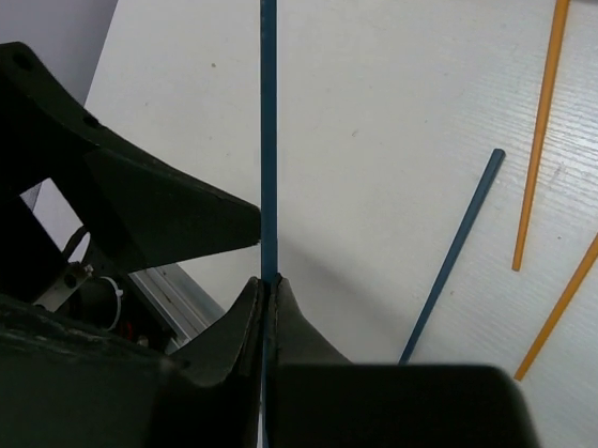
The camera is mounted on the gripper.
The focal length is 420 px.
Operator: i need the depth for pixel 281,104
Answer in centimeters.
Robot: It's about 39.0 cm away.
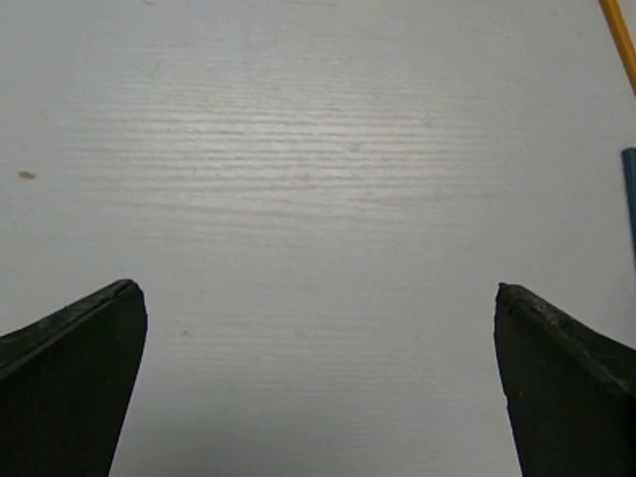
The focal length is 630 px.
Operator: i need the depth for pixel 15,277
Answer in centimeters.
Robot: It's about 29.4 cm away.
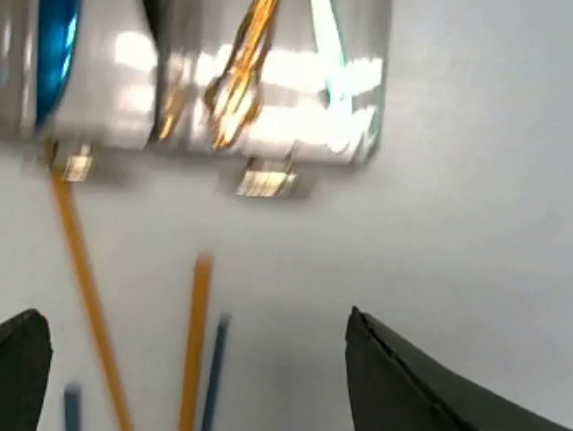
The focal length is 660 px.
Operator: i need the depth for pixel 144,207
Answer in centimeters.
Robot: It's about 30.0 cm away.
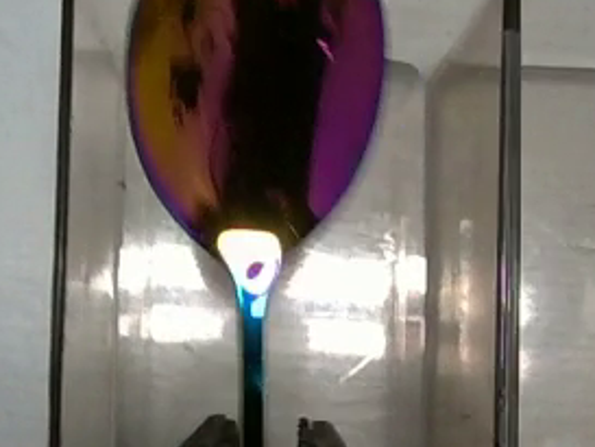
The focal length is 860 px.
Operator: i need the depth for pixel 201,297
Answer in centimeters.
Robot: It's about 20.4 cm away.
